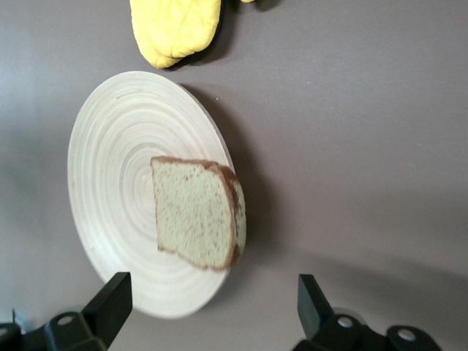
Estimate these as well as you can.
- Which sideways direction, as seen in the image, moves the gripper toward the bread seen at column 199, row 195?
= left
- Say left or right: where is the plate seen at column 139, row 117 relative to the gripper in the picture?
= left
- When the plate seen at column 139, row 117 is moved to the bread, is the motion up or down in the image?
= down
